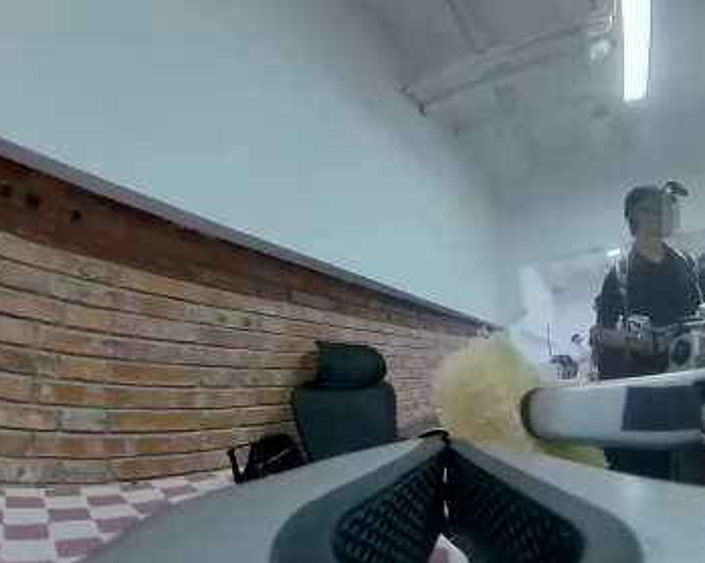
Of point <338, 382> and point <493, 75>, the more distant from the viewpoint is point <493, 75>.
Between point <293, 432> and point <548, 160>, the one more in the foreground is point <293, 432>.
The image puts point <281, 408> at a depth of 41 inches.
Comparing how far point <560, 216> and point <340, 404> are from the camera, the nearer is point <340, 404>.
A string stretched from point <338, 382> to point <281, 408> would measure 9 inches.
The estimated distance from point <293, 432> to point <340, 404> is 8 inches.
